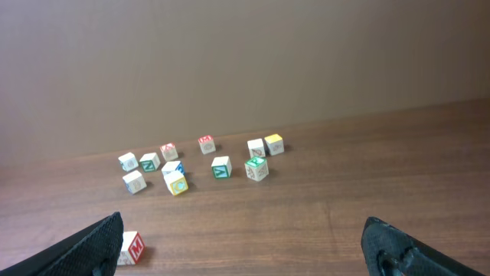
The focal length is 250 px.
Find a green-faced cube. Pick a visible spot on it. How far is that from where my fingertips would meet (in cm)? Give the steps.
Where the fingertips would meet: pixel (242, 228), depth ≈ 9.5 cm
Green-faced cube: pixel (222, 165), depth ≈ 45.9 cm
Forward = object depth - fingertip depth = 45.9 - 9.5 = 36.4 cm
Right of the fingertips ≈ -3.7 cm
Down from the fingertips ≈ 1.7 cm
Total distance = √(forward² + right² + down²) = √(36.4² + (-3.7)² + 1.7²) = 36.6 cm
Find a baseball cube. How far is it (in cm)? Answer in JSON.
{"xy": [133, 244], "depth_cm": 32.4}
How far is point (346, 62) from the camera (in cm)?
54.2
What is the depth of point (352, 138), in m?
0.503
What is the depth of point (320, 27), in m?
0.515
